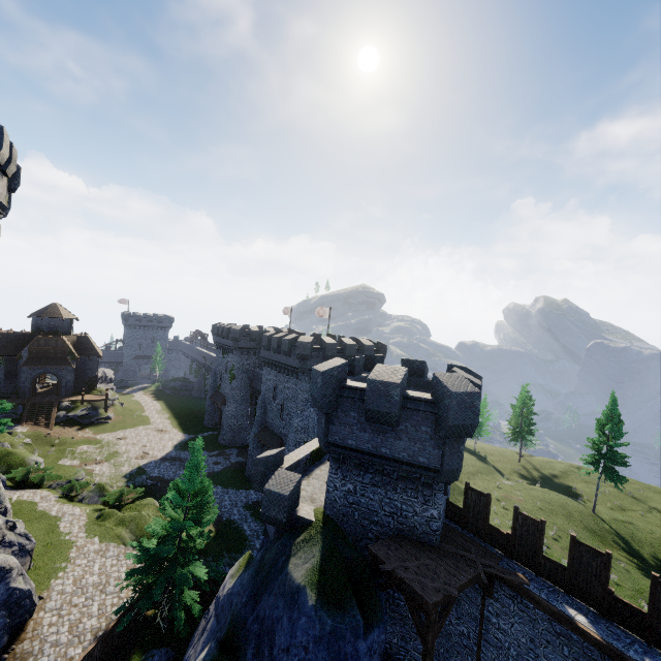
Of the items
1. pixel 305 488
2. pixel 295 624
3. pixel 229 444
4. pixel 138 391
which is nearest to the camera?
pixel 295 624

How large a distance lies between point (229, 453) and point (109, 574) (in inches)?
967

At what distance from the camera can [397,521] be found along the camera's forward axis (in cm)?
1365

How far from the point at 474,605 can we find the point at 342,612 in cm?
547

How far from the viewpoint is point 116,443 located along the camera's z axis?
4444 centimetres

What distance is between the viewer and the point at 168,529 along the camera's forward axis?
62.5 ft

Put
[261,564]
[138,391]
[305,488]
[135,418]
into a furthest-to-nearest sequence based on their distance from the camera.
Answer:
1. [138,391]
2. [135,418]
3. [305,488]
4. [261,564]

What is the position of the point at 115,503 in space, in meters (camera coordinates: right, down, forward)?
(-18.42, 14.80, 28.27)

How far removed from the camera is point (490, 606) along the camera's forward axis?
40.7 ft

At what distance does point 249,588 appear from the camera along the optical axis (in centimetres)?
1459

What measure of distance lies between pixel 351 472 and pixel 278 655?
260 inches

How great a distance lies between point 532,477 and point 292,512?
5426 centimetres

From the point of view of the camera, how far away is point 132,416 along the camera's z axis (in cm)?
5588

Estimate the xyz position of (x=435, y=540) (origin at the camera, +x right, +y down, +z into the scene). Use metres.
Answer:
(4.13, 8.29, 13.03)

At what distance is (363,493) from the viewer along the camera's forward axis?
563 inches

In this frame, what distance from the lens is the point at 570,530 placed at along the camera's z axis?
117 feet

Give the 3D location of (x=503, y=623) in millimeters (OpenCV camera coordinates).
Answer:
(6261, 10597, 11961)

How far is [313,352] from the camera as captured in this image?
3247 cm

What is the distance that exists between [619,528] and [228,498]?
45.4 m

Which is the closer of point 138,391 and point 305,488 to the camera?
point 305,488

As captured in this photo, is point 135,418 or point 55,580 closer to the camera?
point 55,580

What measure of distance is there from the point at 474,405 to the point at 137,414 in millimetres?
60430
